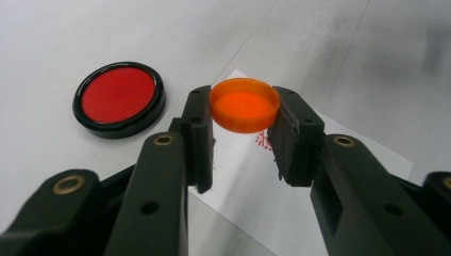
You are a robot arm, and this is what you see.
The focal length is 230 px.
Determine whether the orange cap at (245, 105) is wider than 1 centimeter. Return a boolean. True
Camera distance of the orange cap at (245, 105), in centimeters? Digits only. 8.5
